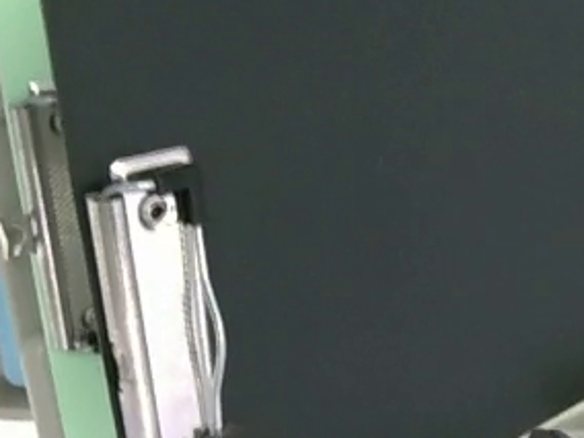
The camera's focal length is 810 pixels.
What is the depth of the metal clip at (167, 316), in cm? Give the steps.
Real size ≈ 3.1 cm
Edge pixels: (108, 327), (217, 308)
Apparent size = √((217 - 108)² + (327 - 308)²) = 111 px
Distance from the camera = focal length · real size / apparent size = 810 · 3.1 / 111 = 22.6 cm
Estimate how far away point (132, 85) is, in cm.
19.7
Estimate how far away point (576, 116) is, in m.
0.32
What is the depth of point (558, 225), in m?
0.34
